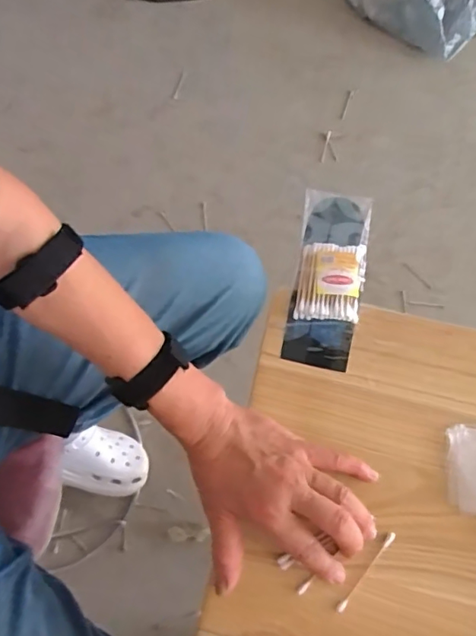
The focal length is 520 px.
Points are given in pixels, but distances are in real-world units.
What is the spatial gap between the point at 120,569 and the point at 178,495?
15.1 centimetres

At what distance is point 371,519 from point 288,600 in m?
0.092

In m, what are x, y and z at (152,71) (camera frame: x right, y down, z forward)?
(-0.189, -0.546, 1.151)

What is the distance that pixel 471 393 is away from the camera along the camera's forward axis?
0.461 meters

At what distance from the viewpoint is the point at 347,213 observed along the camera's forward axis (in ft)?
1.690

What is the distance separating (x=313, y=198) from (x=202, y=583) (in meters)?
0.667

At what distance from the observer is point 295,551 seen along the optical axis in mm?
393

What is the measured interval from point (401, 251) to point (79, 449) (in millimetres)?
714

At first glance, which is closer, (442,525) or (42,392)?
(442,525)

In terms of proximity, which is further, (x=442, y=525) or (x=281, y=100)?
(x=281, y=100)

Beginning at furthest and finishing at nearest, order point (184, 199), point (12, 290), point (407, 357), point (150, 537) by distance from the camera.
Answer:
point (184, 199), point (150, 537), point (407, 357), point (12, 290)

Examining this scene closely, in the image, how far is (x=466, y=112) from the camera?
111.0 cm

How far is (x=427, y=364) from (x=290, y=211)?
2.199 ft

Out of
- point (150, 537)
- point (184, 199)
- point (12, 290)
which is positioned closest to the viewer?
point (12, 290)

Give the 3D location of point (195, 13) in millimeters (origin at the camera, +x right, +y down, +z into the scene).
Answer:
(-96, -677, 1158)

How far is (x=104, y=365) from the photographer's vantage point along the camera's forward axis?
38.3 centimetres

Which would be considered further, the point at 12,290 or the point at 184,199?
the point at 184,199

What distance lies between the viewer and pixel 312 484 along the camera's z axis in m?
0.402

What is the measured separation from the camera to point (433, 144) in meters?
1.098

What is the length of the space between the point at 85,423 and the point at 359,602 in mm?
482

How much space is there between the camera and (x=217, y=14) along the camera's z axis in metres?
1.155

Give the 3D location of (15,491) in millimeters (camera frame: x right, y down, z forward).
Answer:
(-212, 165, 493)

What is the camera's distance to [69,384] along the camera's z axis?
1.594 feet
